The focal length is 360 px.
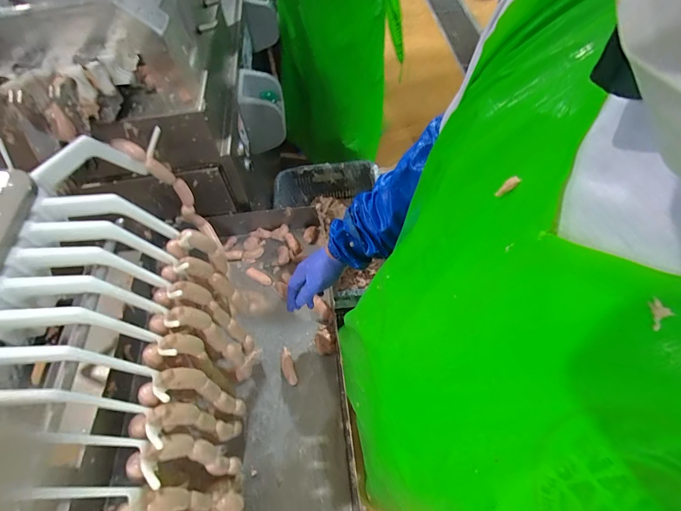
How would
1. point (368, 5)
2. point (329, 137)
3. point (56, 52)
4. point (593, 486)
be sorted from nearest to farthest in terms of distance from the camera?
point (593, 486)
point (56, 52)
point (368, 5)
point (329, 137)

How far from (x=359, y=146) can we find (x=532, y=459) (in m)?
1.297

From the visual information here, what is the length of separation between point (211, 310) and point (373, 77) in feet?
3.401

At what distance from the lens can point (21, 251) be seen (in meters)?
0.394

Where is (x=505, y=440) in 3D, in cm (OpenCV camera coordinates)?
(9.1, 10.2, 19.7)

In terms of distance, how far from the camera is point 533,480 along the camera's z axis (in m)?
0.181

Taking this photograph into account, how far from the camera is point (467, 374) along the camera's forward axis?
22.0 cm

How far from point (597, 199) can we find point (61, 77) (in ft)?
2.407

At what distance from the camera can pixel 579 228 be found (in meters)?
0.165

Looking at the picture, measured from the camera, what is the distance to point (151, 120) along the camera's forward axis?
0.649 meters

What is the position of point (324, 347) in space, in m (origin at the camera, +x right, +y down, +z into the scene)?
(-0.032, 0.183, 0.709)

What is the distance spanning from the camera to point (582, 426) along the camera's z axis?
0.528ft

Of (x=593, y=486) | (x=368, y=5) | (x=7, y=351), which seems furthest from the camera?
(x=368, y=5)

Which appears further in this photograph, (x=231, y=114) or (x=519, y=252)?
(x=231, y=114)

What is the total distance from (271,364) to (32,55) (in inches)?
26.29

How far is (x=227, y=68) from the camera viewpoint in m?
0.888

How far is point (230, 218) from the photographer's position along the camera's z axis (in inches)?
33.59

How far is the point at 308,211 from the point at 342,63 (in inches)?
22.55

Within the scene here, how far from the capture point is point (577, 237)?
0.542 feet

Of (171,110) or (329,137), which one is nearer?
(171,110)

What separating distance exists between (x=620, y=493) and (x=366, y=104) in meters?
1.290

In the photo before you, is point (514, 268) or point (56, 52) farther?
point (56, 52)

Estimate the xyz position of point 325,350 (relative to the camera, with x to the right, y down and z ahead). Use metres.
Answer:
(-0.030, 0.188, 0.710)
